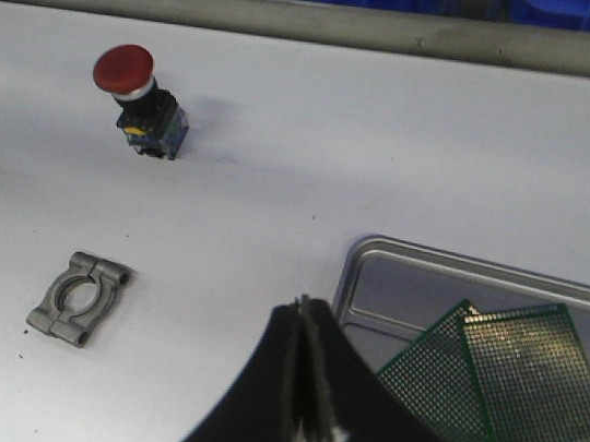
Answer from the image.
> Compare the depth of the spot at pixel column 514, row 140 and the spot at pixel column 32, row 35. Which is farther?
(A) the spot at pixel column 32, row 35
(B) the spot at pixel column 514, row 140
A
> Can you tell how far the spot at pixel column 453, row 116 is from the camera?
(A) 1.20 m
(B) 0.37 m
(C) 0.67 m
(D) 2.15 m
B
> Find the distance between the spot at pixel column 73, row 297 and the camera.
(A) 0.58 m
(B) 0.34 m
B
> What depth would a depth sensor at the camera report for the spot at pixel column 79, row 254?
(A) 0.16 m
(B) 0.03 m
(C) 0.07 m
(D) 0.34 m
D
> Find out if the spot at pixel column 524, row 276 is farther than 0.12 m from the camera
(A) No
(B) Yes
B
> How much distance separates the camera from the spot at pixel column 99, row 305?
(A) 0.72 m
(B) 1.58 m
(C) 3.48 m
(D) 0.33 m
D
